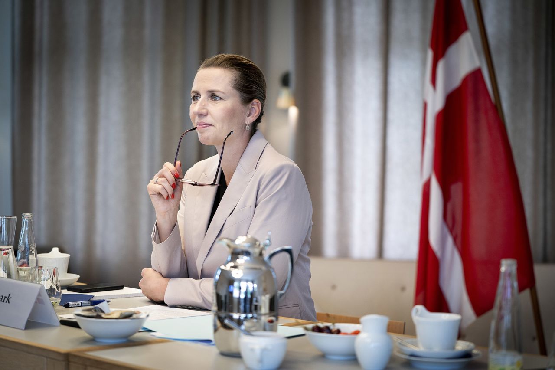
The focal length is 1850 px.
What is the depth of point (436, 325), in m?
3.402
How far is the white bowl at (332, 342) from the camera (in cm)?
343.5
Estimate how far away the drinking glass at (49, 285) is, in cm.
390.6
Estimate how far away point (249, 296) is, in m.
3.456
